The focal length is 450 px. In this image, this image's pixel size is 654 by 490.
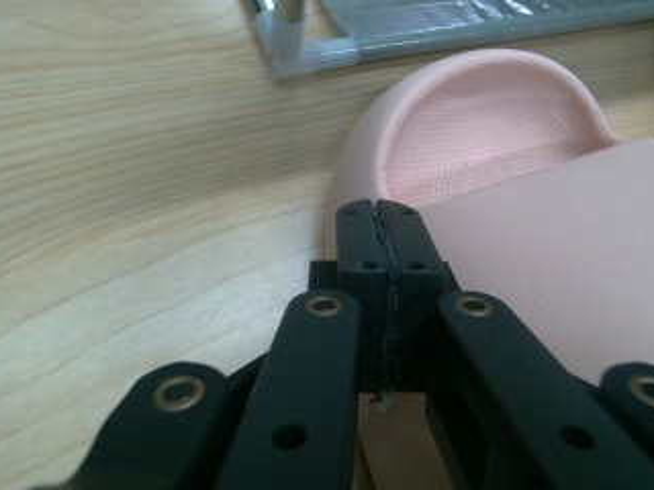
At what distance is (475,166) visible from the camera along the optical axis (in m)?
0.160

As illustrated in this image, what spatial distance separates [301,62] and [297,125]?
2.6 centimetres

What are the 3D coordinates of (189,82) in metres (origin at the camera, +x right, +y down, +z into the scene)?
(-0.051, -0.061, 0.167)

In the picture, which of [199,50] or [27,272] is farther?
[199,50]

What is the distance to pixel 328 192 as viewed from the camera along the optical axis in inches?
6.25

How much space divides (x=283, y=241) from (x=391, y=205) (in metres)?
0.050

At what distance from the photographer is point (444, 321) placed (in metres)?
0.072

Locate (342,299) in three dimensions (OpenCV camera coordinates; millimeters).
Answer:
(3, 9, 78)

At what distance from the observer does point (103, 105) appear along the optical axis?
15.7 cm

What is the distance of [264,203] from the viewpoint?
0.503 ft

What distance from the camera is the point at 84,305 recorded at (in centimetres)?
13.2

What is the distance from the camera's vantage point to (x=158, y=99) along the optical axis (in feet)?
0.531

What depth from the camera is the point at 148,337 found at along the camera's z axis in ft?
0.431

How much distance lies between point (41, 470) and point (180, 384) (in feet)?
0.274

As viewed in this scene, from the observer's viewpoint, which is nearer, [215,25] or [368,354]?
[368,354]

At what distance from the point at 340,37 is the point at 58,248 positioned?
0.133 metres

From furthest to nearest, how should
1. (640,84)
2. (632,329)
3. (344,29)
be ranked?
(640,84) > (344,29) > (632,329)
